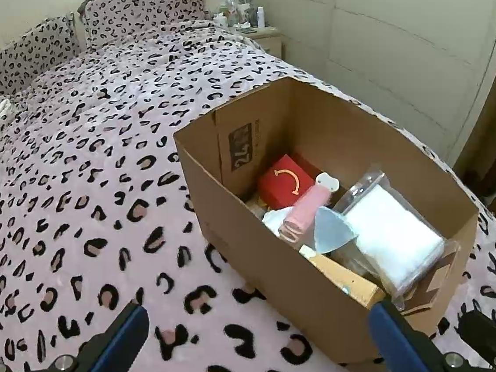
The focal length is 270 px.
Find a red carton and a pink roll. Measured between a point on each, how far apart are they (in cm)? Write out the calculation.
Red carton: at (284, 186), depth ≈ 30.1 cm
Pink roll: at (306, 213), depth ≈ 23.9 cm
Difference in the image plane ≈ 3.6 cm
Depth difference = 30.1 - 23.9 = 6.2 cm
Distance = sqrt(difference in the image plane^2 + depth difference^2) = sqrt(3.6^2 + 6.2^2) = 7.2 cm
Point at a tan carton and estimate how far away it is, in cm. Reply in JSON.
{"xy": [350, 279], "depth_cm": 20.0}
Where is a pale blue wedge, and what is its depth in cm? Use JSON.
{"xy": [333, 232], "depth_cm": 23.1}
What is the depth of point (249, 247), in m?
0.22
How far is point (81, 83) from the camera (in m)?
0.74
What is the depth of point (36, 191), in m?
0.40
